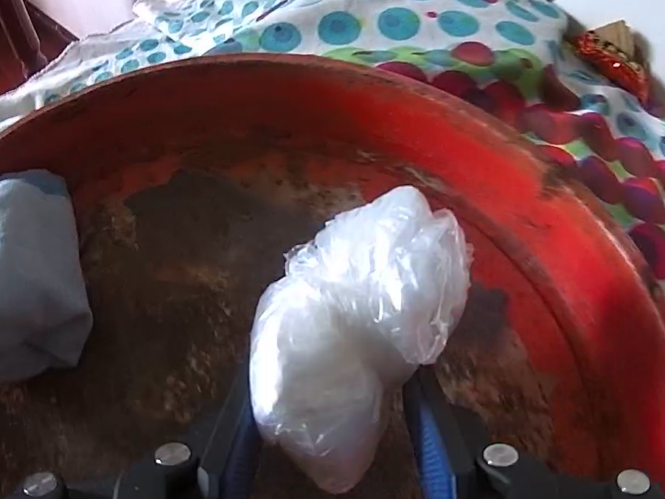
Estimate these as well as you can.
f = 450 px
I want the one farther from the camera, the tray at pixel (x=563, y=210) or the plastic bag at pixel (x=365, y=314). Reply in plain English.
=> The tray is more distant.
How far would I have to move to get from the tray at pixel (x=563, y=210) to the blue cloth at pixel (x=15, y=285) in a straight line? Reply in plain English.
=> About 0.194 meters.
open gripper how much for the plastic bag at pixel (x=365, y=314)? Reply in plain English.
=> I'd put it at 0.040 meters.
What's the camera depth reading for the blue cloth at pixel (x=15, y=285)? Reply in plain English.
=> Depth: 0.118 meters.
